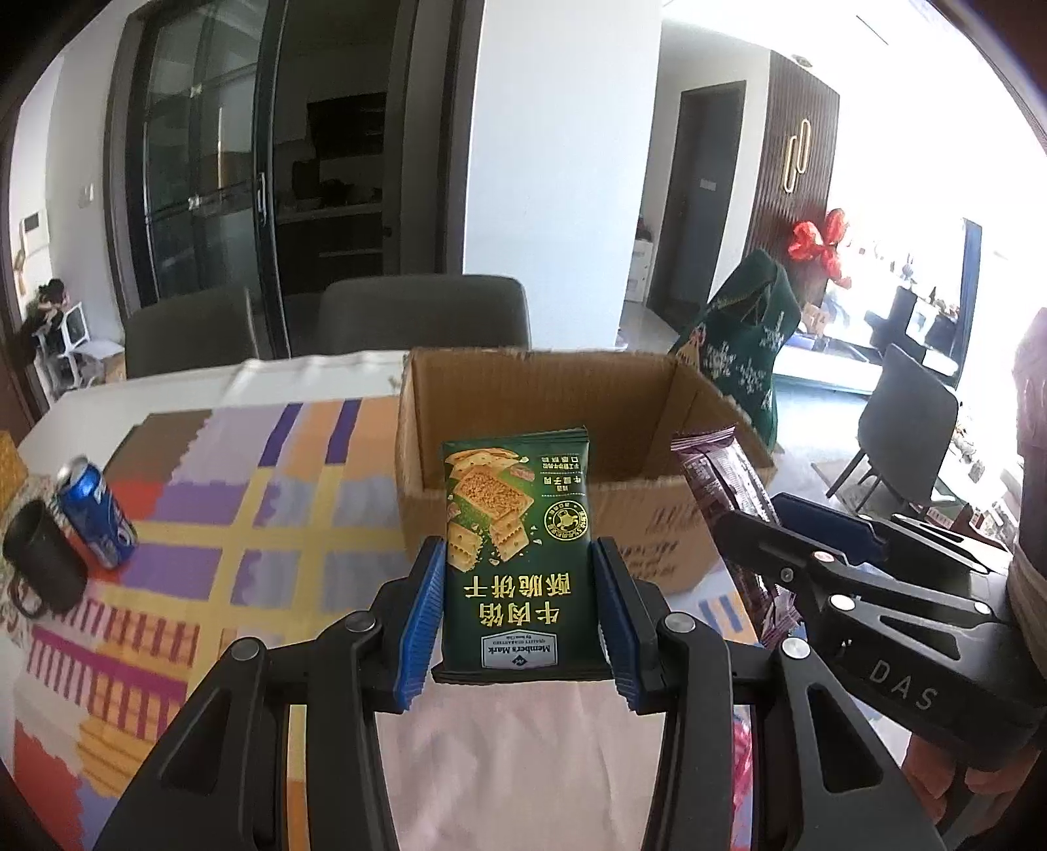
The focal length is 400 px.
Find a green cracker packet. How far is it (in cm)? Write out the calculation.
Pixel: (517, 589)
Edge pixels: (446, 566), (588, 553)
Span in the image = √((588 - 446)² + (566 - 553)²) = 143 px
Actual span ≈ 4.2 cm
Distance from the camera = focal length × actual span / span in the image = 400 × 4.2 / 143 = 11.7 cm
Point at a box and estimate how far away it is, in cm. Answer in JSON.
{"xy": [634, 400], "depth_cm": 34.8}
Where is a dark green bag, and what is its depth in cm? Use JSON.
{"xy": [736, 338], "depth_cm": 36.2}
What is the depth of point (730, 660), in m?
0.064
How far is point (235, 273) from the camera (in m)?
2.308
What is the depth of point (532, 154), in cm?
105.3
